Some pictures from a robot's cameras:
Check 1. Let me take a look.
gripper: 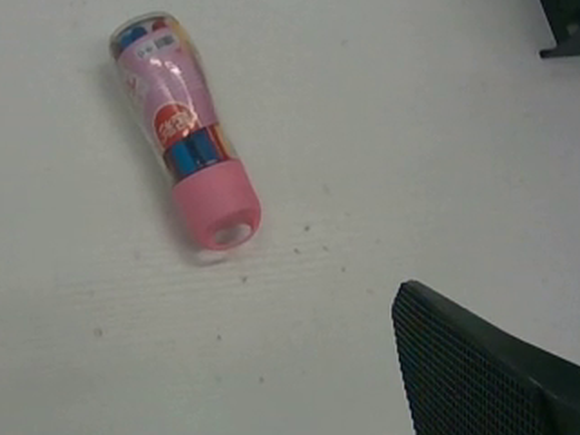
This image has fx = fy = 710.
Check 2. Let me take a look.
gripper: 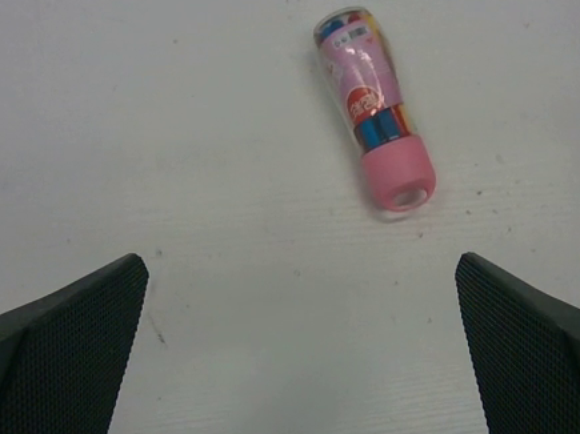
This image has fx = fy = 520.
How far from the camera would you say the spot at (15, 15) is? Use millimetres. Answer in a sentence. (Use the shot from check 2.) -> The camera is separated from the spot at (15, 15) by 391 millimeters.
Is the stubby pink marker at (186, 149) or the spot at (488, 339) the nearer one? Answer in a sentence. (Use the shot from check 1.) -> Measured from the camera, the closer of the stubby pink marker at (186, 149) and the spot at (488, 339) is the spot at (488, 339).
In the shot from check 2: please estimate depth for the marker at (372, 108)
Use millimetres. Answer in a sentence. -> The marker at (372, 108) appears at a camera distance of 322 millimeters.
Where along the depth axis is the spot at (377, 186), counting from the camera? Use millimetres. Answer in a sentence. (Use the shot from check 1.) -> The spot at (377, 186) lies at roughly 444 millimeters from the camera.
